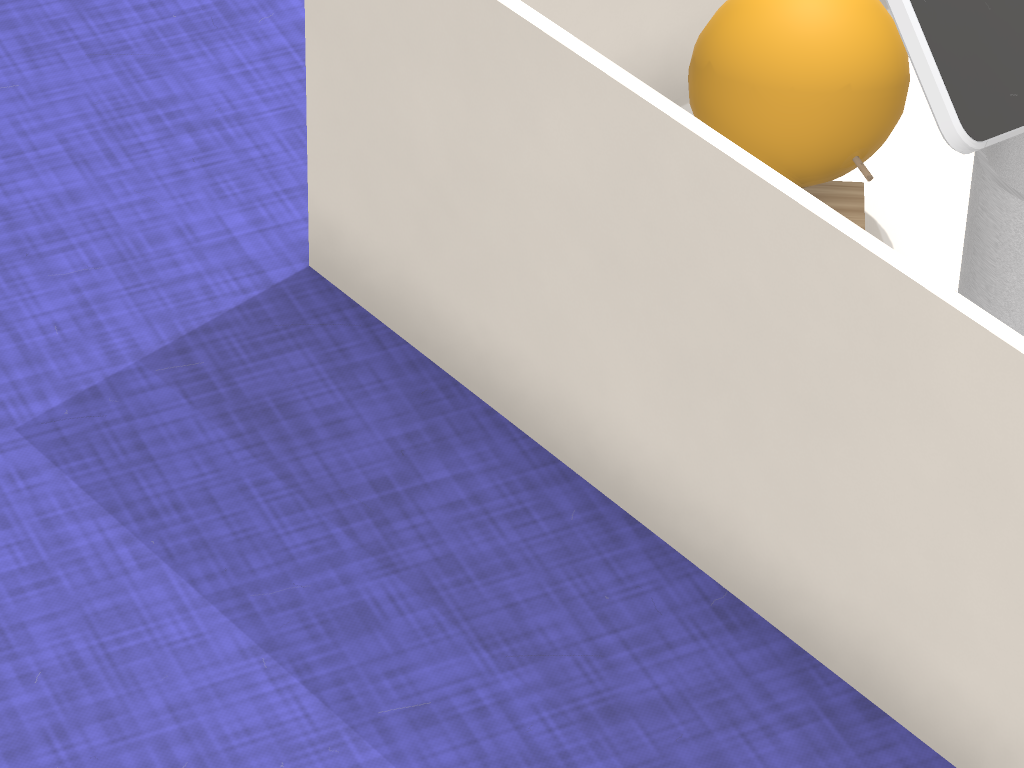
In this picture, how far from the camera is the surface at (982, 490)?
Roughly 110 cm.
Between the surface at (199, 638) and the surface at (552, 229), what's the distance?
Roughly 18 cm.
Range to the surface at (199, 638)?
Roughly 121 cm.
